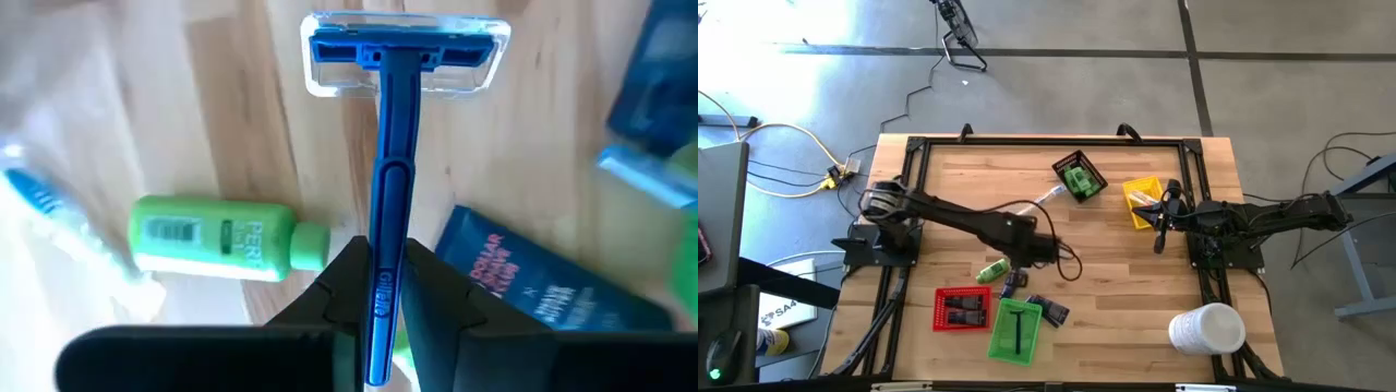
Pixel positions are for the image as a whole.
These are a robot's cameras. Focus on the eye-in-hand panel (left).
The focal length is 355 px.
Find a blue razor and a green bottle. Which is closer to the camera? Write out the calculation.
Blue razor: at (388, 164), depth ≈ 8.5 cm
Green bottle: at (213, 236), depth ≈ 16.7 cm
Compare the depths: 8.5 < 16.7
Closer to the camera: blue razor
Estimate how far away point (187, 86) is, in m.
0.180
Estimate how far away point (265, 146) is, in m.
0.181
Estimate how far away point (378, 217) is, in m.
0.089
